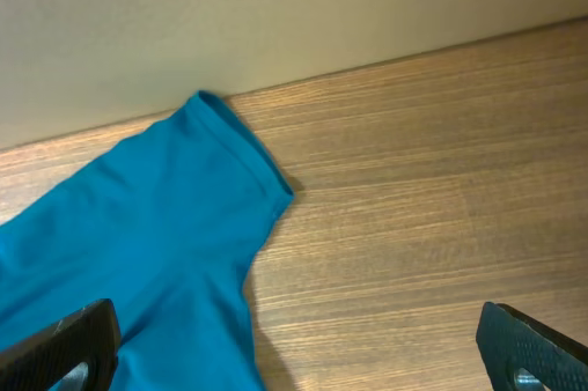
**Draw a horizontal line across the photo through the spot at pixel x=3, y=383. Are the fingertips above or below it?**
In the photo, the fingertips are above the spot at pixel x=3, y=383.

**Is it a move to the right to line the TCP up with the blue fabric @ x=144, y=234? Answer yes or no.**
No.

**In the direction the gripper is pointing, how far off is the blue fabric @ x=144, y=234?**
For the fingertips to be even with the blue fabric @ x=144, y=234, the arm must advance 9.7in.

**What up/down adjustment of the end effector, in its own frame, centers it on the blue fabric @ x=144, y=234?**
The up/down move of the end effector in its own frame that lines it up with the blue fabric @ x=144, y=234 is 5.2in down.

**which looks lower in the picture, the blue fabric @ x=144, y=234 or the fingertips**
The fingertips are lower in the picture.

